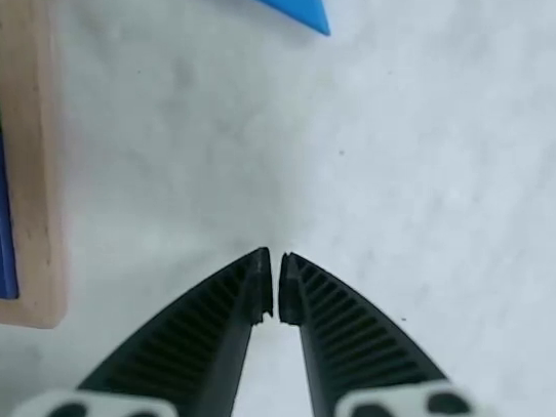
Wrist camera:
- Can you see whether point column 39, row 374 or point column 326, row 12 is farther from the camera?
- point column 39, row 374
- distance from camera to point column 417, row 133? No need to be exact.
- around 5 inches
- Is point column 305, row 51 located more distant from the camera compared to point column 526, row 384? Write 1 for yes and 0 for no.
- 0
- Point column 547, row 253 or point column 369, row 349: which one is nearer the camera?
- point column 369, row 349
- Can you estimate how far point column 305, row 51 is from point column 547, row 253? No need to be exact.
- around 3 inches
